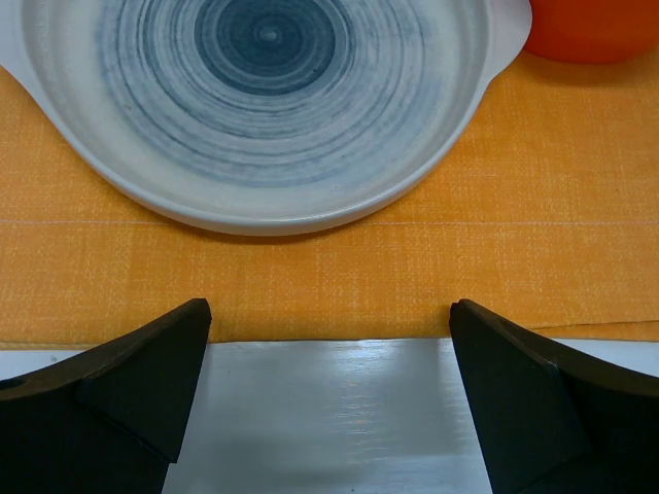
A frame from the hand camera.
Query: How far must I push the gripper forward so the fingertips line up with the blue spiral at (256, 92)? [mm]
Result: approx. 79 millimetres
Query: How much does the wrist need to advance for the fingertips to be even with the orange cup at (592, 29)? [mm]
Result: approx. 104 millimetres
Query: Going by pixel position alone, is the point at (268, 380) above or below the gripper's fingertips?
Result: below
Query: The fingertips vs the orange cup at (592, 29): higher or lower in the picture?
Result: lower
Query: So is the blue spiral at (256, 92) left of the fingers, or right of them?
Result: left
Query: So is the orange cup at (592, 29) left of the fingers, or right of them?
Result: right
